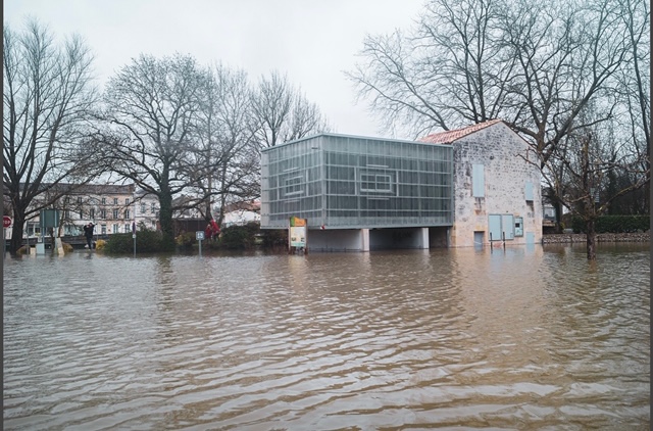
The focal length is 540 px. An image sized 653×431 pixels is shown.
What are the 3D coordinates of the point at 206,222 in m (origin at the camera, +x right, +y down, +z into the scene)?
(-9.38, 0.52, 42.09)

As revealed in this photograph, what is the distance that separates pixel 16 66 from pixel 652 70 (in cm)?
3133

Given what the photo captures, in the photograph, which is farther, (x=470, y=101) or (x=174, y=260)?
(x=470, y=101)

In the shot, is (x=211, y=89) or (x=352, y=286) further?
(x=211, y=89)

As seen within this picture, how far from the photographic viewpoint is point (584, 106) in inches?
1419

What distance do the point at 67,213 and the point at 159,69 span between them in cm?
1496

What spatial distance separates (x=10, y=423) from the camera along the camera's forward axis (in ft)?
12.0

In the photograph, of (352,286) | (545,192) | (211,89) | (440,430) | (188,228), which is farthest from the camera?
(545,192)

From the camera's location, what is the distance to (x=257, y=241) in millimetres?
36844

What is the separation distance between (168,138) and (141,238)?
20.8 ft

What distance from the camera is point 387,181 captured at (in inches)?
1168

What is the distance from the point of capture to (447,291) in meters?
10.1

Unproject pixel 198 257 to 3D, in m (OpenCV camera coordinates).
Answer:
(-5.91, 1.95, 24.83)

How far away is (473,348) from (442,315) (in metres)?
2.03

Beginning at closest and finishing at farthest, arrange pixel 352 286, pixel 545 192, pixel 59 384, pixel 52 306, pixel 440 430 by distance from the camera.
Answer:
1. pixel 440 430
2. pixel 59 384
3. pixel 52 306
4. pixel 352 286
5. pixel 545 192

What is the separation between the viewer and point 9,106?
95.9 ft

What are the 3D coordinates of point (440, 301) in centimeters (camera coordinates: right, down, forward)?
(185, 140, 876)

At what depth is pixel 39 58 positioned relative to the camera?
93.8 ft

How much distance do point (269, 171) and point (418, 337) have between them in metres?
26.3

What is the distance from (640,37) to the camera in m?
29.5

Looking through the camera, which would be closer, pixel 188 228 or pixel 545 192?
pixel 188 228

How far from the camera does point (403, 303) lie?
28.4ft

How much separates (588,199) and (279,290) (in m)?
10.8
